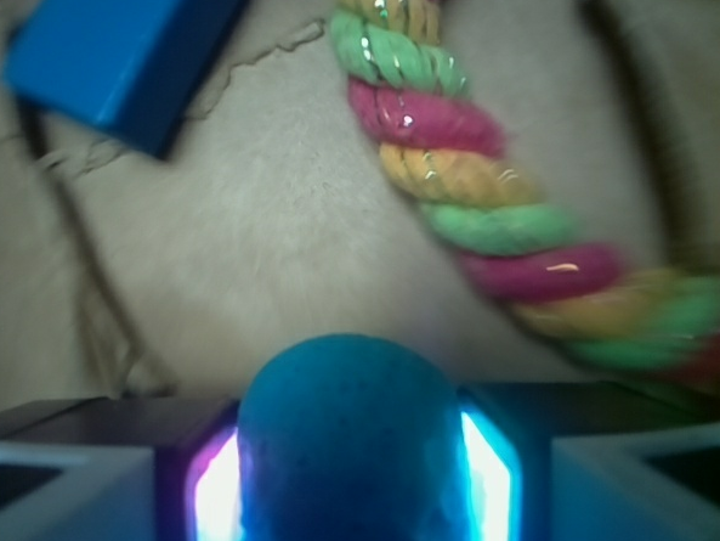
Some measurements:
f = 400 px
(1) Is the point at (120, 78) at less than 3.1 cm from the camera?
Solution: No.
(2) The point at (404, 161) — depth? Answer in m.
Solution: 0.064 m.
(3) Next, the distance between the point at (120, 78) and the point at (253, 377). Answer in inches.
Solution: 2.3 in.
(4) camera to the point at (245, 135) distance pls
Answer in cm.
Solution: 7.7 cm.
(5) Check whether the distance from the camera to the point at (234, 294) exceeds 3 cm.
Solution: Yes.
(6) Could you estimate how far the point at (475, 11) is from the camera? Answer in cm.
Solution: 7.5 cm.
